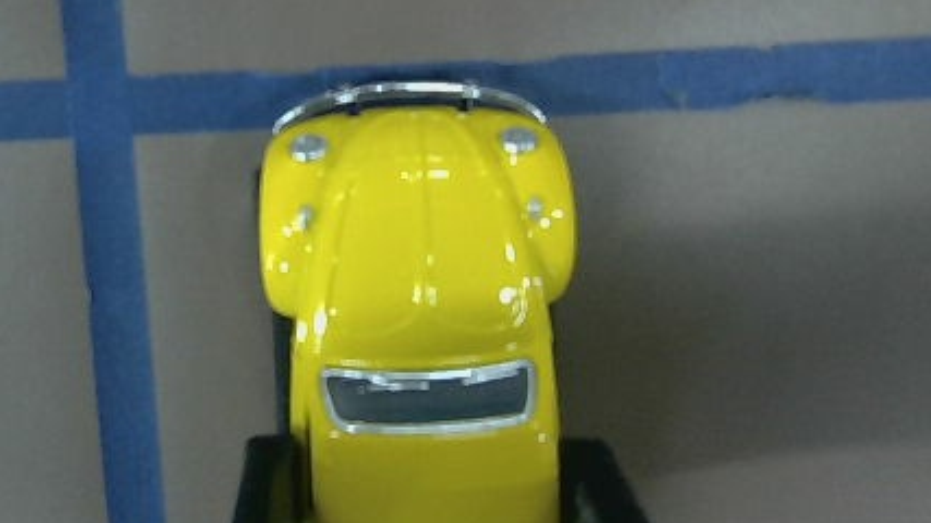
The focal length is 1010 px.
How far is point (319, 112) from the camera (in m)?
0.169
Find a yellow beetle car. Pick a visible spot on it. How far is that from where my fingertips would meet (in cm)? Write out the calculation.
Where the fingertips would meet: at (426, 498), depth ≈ 16.0 cm
Yellow beetle car: at (417, 199), depth ≈ 14.4 cm
Ahead = object depth − fingertip depth = 14.4 − 16.0 = -1.6 cm
Right of the fingertips ≈ -0.3 cm
Down from the fingertips ≈ -4.9 cm
Straight-line distance = √(ahead² + right² + down²) = √((-1.6)² + (-0.3)² + (-4.9)²) = 5.2 cm
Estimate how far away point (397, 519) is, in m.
0.138
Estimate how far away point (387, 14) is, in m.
0.169
